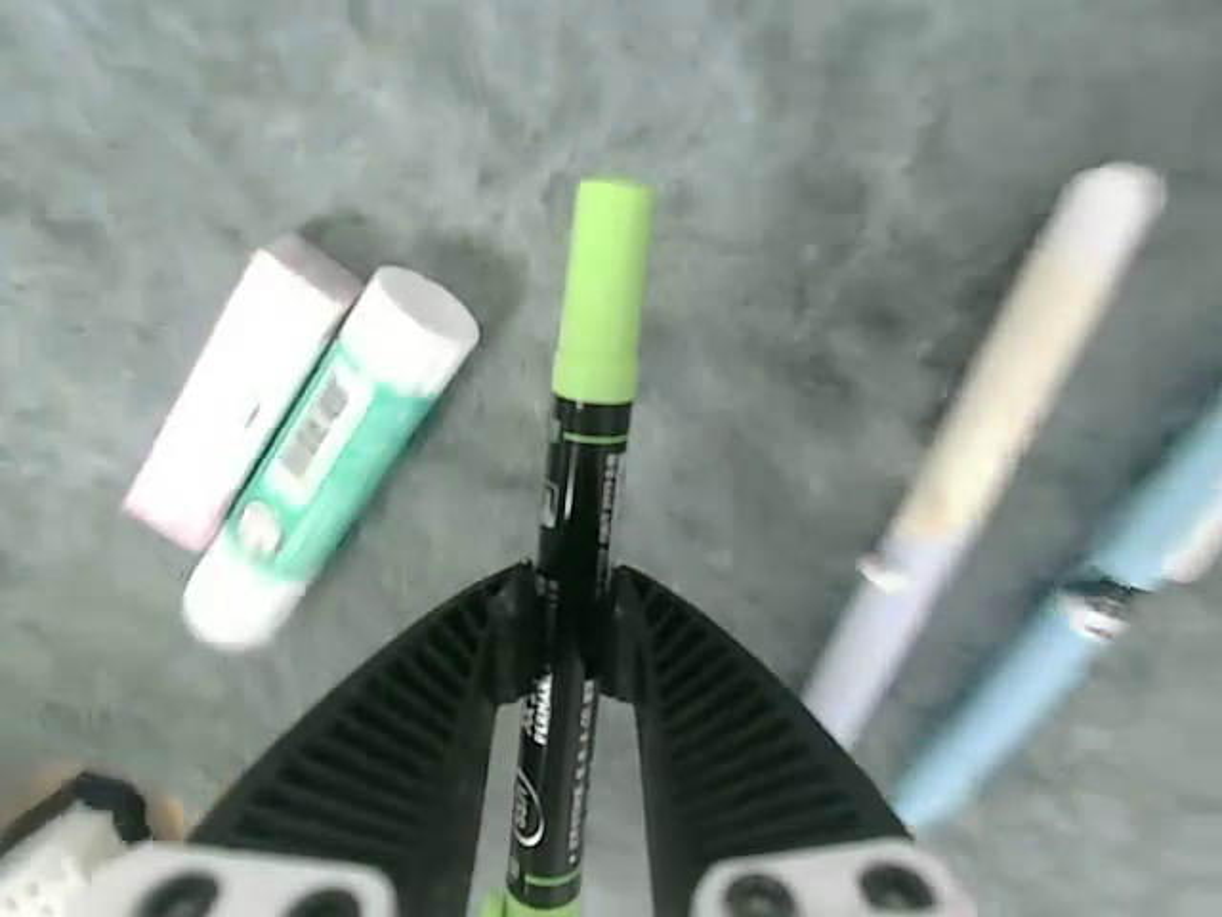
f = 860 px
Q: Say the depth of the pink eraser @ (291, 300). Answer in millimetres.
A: Looks like 147 mm.
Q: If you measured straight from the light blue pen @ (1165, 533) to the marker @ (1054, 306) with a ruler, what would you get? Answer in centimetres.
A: Somewhere around 4.9 cm.
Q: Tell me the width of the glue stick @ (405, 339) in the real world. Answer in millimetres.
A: Around 20 mm, I'd say.
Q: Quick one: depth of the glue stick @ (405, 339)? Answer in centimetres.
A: The depth is 14.7 cm.
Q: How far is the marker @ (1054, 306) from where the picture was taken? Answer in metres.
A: Estimated at 0.145 m.
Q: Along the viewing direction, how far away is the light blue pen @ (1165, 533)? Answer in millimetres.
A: It's about 158 mm away.
